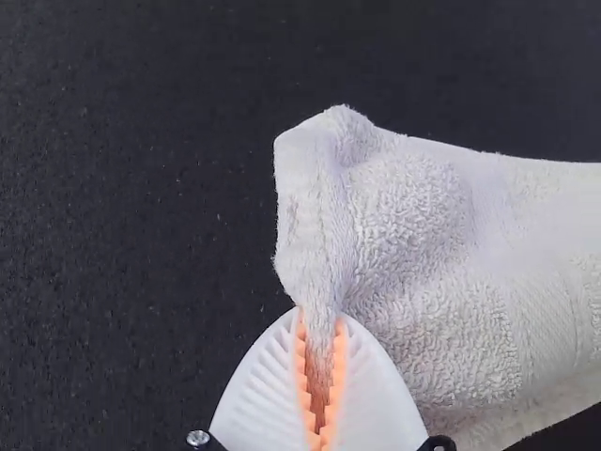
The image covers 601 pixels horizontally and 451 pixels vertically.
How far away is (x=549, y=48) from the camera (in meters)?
0.243

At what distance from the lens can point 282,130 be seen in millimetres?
200

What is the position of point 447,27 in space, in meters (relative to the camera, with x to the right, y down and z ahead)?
(0.061, -0.103, 0.233)

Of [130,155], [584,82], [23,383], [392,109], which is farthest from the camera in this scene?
[584,82]

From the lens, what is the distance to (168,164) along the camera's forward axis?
0.189 meters

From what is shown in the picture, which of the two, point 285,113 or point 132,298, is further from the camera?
point 285,113

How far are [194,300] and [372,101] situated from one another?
10.8 cm

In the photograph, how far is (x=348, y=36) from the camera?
0.721 ft

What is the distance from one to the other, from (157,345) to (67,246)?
0.051 metres

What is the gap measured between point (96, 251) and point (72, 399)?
2.23 inches

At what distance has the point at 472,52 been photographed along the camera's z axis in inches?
9.07

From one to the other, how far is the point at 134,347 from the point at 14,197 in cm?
8.0

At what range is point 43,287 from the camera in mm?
167

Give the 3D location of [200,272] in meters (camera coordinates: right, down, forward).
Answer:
(-0.044, 0.013, 0.179)

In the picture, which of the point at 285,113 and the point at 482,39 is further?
the point at 482,39

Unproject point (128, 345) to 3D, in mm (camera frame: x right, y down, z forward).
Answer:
(-69, 39, 167)

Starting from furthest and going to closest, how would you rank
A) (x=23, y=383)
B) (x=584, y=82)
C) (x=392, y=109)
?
(x=584, y=82) → (x=392, y=109) → (x=23, y=383)

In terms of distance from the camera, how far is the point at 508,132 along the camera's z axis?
0.220m

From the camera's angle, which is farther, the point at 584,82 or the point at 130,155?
the point at 584,82

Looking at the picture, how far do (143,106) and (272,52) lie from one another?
0.060 m

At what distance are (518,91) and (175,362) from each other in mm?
195

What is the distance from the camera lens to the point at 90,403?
0.159m

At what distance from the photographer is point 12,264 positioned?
0.546ft
